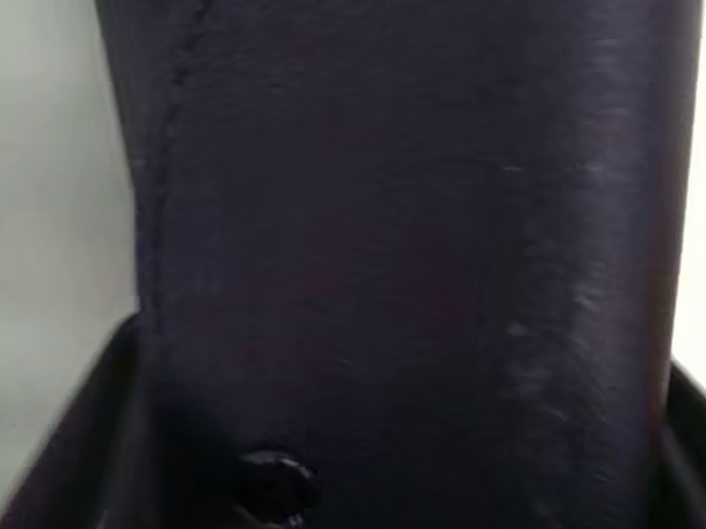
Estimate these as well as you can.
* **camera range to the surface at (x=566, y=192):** 82 mm.
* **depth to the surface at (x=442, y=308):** 86 mm.
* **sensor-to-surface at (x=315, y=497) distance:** 93 mm.
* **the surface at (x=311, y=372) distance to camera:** 90 mm.
